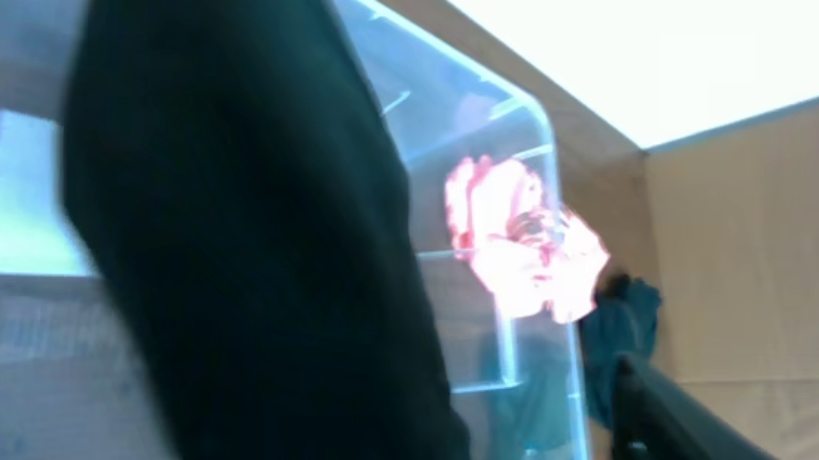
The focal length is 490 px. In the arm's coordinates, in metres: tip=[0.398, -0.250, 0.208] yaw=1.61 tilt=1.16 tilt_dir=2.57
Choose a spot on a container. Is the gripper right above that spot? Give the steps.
Container: at (457, 112)
Where the gripper would land: (90, 390)
Error right in the picture ~ 0.127 m
Error up in the picture ~ 0.173 m
Picture right, in the arm's axes = (cos(yaw), sin(yaw)) = (cos(1.61), sin(1.61)) = (-0.039, 0.999)
Picture up, in the arm's axes = (-sin(yaw), cos(yaw)) = (-0.999, -0.039)
Move = error right * picture right + error up * picture up = 0.127 * (-0.039, 0.999) + 0.173 * (-0.999, -0.039) = (-0.178, 0.120) m
New position = tip + move = (0.398, -0.250) + (-0.178, 0.120) = (0.220, -0.130) m
Distance to move = sqrt((-0.178)**2 + 0.120**2) = 0.215 m
Lined up (within 0.02 m)? 0.215 >= 0.02, so no
